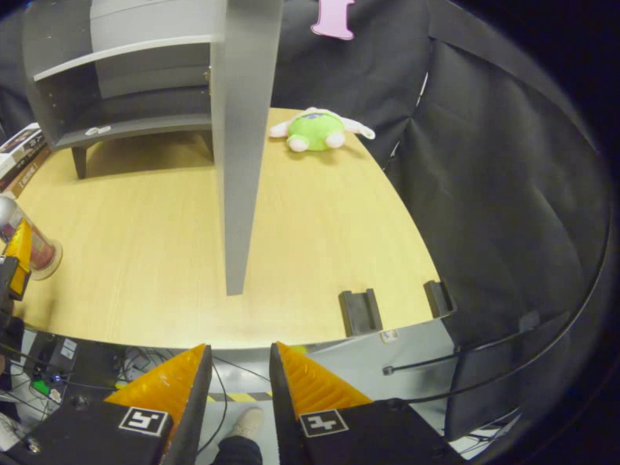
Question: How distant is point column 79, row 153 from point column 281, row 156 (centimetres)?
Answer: About 40.2 cm

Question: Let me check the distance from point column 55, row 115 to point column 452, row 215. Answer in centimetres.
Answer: About 132.5 cm

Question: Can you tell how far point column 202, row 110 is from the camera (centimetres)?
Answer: About 36.5 cm

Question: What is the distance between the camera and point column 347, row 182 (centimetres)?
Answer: About 48.2 cm

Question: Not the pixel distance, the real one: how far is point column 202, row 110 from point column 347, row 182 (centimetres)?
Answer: About 30.7 cm

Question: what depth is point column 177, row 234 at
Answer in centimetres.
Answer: About 31.2 cm

